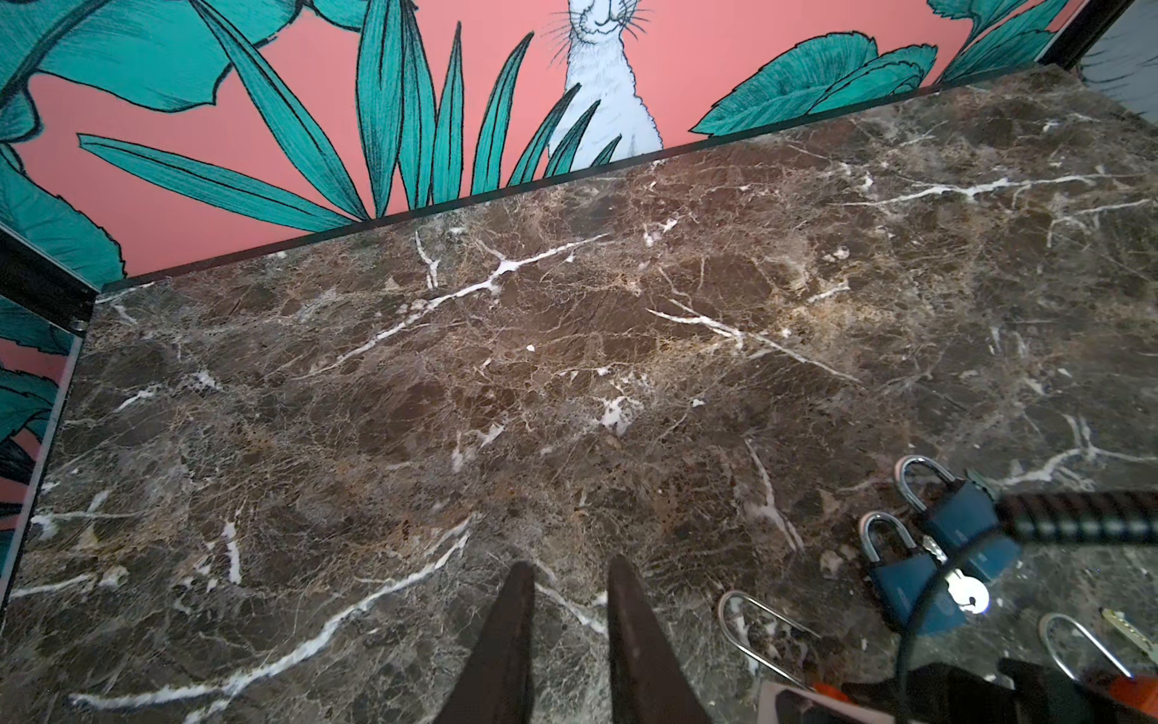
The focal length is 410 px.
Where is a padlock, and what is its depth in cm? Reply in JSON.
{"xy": [898, 579], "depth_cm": 23.8}
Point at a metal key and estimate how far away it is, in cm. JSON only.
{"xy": [967, 589], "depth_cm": 24.4}
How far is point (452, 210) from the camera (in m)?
0.410
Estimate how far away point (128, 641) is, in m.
0.240
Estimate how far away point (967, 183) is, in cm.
42.1
